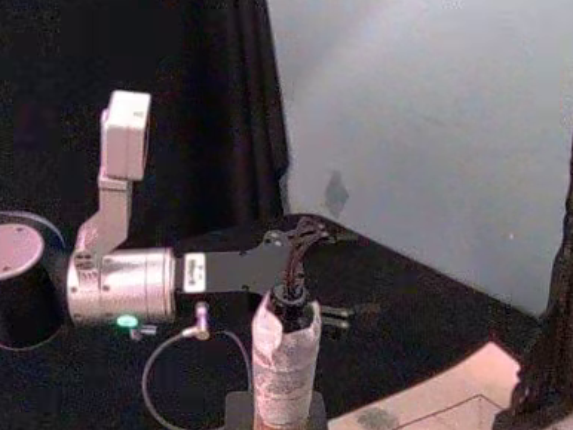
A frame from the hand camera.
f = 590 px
What's the depth of the handle near (281,399) in this frame? Answer: 12.2cm.
Does the camera see the point at (156,98) from a shorter distance than the point at (547,125)? True or false? Answer: False.
Camera-to-point at (487,9) range? Answer: 58.9cm.
How far from the camera would you say the point at (523,58) is? Answer: 56.5cm.
In this image, which is closer: the point at (80,288) or the point at (454,22)? Answer: The point at (80,288).
Does the gap between the lens and the point at (477,396) exceed 75cm? True or false? Answer: False.
How far is the point at (156,98) from the handle near (281,399)? Answer: 90.4cm.
